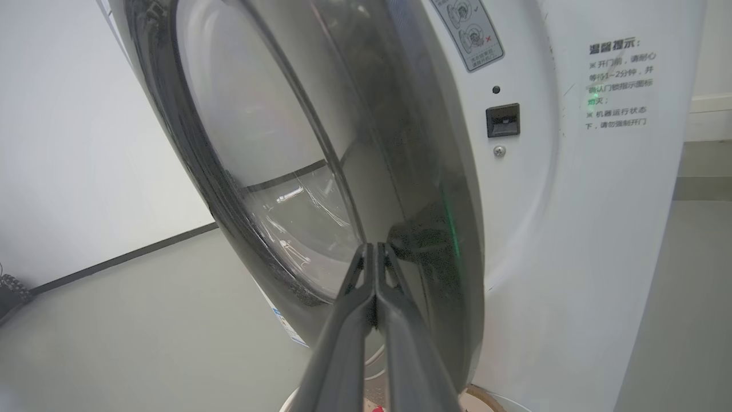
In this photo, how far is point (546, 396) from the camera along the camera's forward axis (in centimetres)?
27.4

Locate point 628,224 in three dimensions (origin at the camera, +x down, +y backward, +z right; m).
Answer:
(0.011, -0.162, 0.156)

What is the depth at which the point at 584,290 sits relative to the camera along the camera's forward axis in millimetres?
198

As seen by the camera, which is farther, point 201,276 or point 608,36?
point 201,276

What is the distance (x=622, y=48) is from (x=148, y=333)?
1144 mm

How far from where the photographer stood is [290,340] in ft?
2.183

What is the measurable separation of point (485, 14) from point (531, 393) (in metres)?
0.345

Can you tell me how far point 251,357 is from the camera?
0.649 meters

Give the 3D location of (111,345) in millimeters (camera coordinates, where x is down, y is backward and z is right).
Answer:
(428, -827, -775)

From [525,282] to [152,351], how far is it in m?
0.958

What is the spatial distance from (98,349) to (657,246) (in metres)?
1.255

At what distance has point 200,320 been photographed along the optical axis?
2.697 feet

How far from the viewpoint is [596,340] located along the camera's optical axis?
212 mm

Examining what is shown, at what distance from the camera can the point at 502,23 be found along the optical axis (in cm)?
15.9

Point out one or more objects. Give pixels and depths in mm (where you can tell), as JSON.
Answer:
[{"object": "white washing machine", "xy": [571, 229], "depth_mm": 183}, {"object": "door", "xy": [426, 188]}]

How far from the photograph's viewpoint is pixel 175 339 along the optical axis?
2.544 ft

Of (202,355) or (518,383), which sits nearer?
(518,383)
